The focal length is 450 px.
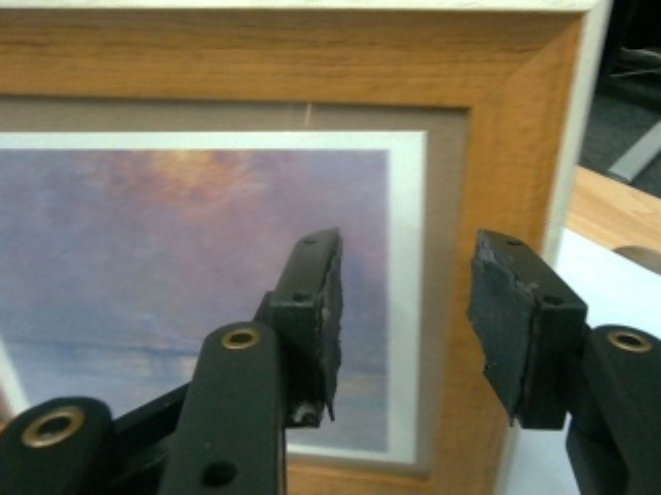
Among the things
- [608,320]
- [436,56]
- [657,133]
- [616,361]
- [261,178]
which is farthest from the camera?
[657,133]

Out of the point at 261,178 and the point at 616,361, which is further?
the point at 261,178

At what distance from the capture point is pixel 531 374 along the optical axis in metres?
0.074

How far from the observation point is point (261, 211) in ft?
0.385

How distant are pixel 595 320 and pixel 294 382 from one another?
0.238 m

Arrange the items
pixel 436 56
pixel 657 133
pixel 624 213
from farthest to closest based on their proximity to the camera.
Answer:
1. pixel 657 133
2. pixel 624 213
3. pixel 436 56

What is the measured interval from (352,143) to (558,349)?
0.194ft

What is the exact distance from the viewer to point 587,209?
33.7cm

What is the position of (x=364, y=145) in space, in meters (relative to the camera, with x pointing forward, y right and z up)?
(0.100, 0.008, 0.023)

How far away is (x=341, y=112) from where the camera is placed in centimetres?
9.6

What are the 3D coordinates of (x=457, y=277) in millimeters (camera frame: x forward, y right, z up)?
(120, 35, -8)

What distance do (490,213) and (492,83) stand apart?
3.0cm

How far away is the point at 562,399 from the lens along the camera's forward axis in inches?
2.85

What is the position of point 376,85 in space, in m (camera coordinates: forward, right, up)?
(0.091, 0.010, 0.033)

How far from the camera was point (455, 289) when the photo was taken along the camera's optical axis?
0.123 m

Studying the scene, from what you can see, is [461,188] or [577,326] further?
[461,188]

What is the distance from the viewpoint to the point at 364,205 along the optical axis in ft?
0.364

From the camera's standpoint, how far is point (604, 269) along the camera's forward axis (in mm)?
274

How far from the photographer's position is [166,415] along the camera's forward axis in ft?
0.220

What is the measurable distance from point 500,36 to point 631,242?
295mm

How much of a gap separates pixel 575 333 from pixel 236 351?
5.3 cm

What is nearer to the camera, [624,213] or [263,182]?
[263,182]
